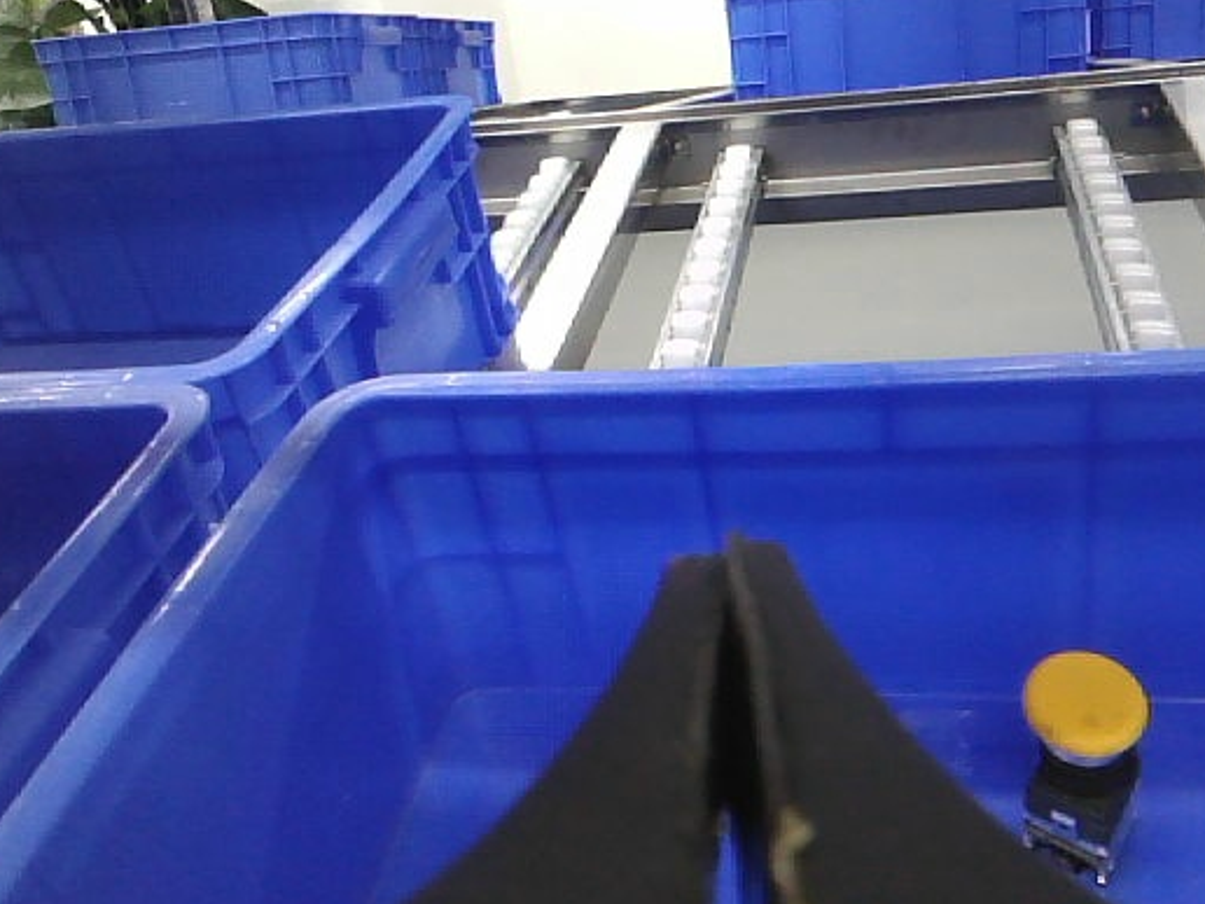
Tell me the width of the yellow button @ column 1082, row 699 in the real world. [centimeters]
About 3.8 cm, judging by the image.

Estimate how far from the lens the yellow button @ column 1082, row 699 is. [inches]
About 14.9 in.

